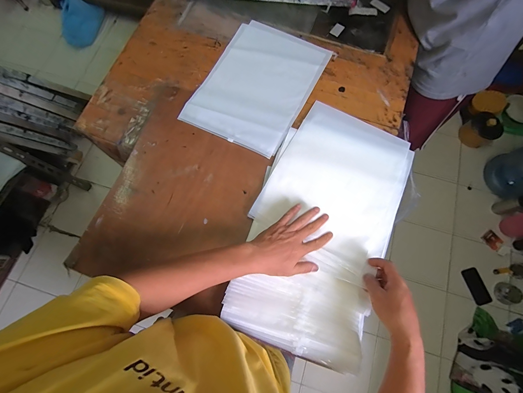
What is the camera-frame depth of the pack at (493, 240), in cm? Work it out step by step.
Edge pixels: (484, 232), (500, 248)
Physical size across the view ≈ 11.7 cm
Apparent size = √((500 - 484)² + (248 - 232)²) = 23 px
Focal length ≈ 250 px
Distance from the camera = focal length · physical size / apparent size = 250 · 11.7 / 23 = 127.2 cm
